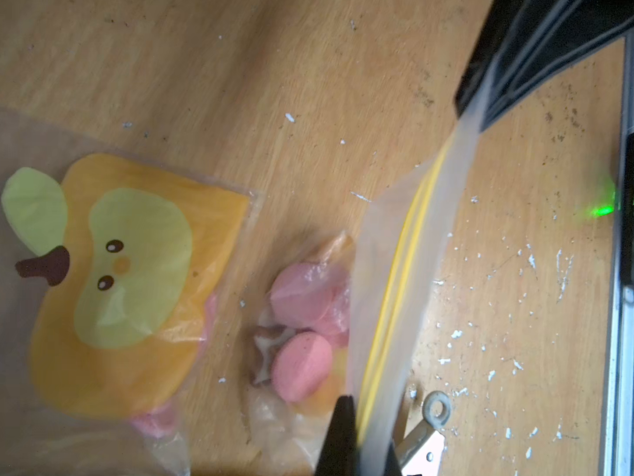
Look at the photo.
What depth would a depth sensor at the camera report for the point at (230,102) (cm)? Round it. Just the number.
=> 23
Looking at this photo, what's the depth of the point at (301,325) (cm)? Round it. Just the number.
=> 21
Would the point at (25,222) be farther from the viewpoint than the point at (547,213)?
=> No
what is distance between the point at (278,131) and the point at (25,222)
I need it in cm. Round it. Just the number.
=> 16
is the point at (104,352) nearer to camera compared to the point at (278,131)
=> Yes
How far is the point at (83,339) from the point at (547,213) (cm)? Round it. Just the number.
=> 40
